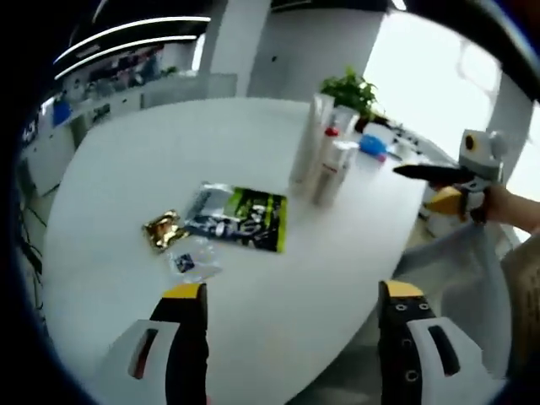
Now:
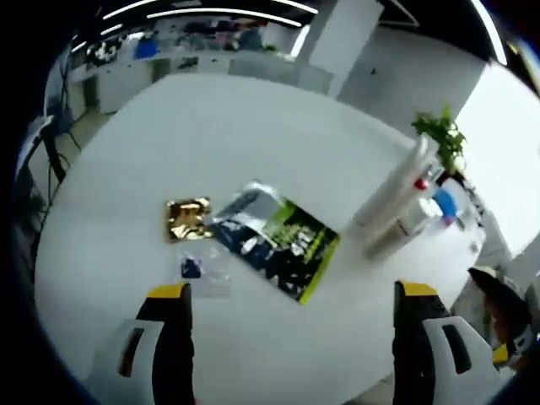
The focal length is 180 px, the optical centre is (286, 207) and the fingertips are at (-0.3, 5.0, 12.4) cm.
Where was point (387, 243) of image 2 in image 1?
[324, 185]
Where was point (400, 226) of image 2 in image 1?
[328, 168]
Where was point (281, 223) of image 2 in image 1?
[236, 204]
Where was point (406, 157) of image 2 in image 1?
[307, 116]
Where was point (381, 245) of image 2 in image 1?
[321, 189]
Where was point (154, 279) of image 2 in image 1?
[158, 287]
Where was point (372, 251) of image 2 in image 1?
[316, 198]
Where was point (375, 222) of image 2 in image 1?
[308, 176]
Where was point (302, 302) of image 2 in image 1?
[279, 251]
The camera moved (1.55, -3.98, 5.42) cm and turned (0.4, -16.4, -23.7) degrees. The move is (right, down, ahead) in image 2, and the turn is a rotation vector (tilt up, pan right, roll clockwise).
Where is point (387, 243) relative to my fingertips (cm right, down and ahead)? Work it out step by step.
Match in image 1: (324, 185)
Lens distortion: too large to triangulate
Depth ≈ 21.6 cm
Right of the camera ≈ 13.9 cm
Down from the camera ≈ 4.9 cm
Offset = (right, down, depth) - fingertips = (13.9, 4.9, 21.6) - (-0.3, 5.0, 12.4) = (14.2, -0.1, 9.2) cm
Is that point where the fingertips would close? no
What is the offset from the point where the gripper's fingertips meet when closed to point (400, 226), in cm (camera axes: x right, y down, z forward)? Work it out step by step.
Match in image 1: (328, 168)
Lens distortion: too large to triangulate
Depth ≈ 19.6 cm
Right of the camera ≈ 14.5 cm
Down from the camera ≈ 2.4 cm
Offset = (right, down, depth) - fingertips = (14.5, 2.4, 19.6) - (-0.3, 5.0, 12.4) = (14.8, -2.6, 7.2) cm
Is that point where the fingertips would close? no
